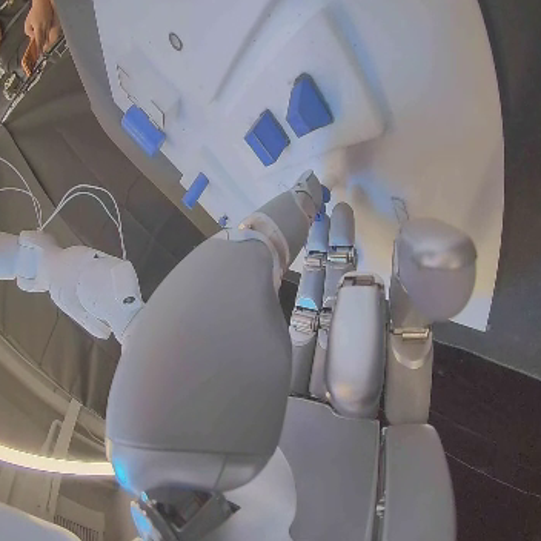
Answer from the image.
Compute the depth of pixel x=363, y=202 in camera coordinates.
Approximately 13.0 cm.
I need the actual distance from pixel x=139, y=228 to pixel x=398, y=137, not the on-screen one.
My estimate is 154.7 cm.
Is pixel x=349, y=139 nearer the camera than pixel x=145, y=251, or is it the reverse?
Going with pixel x=349, y=139.
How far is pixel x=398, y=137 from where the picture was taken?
It's 8.1 cm away.
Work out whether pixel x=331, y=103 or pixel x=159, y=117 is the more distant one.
Farther: pixel x=159, y=117
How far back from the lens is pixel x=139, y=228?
I'd estimate 126.9 cm.
